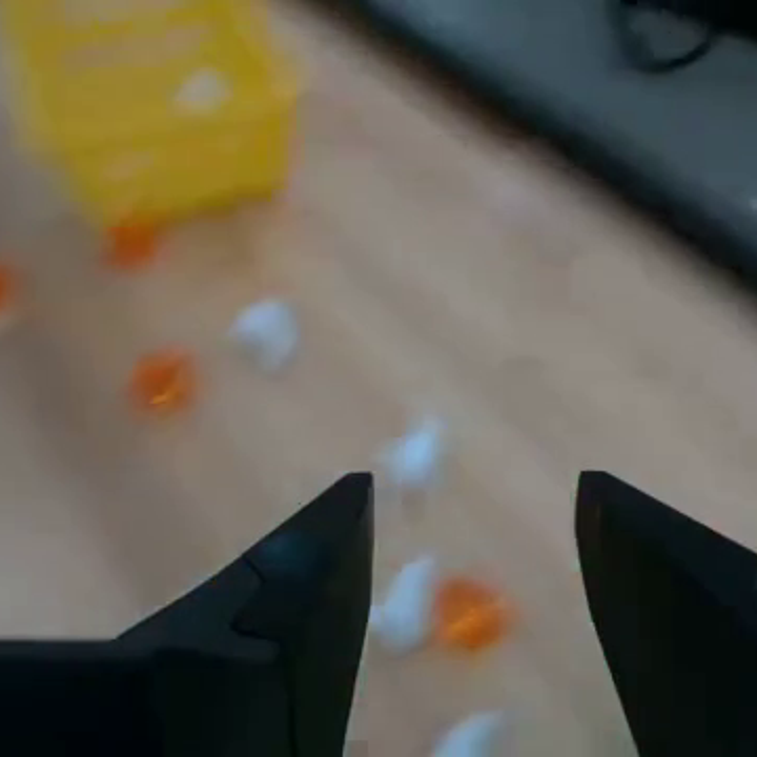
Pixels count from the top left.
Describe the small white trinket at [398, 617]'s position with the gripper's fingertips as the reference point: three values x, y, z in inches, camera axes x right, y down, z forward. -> (-0.6, 2.2, 4.2)
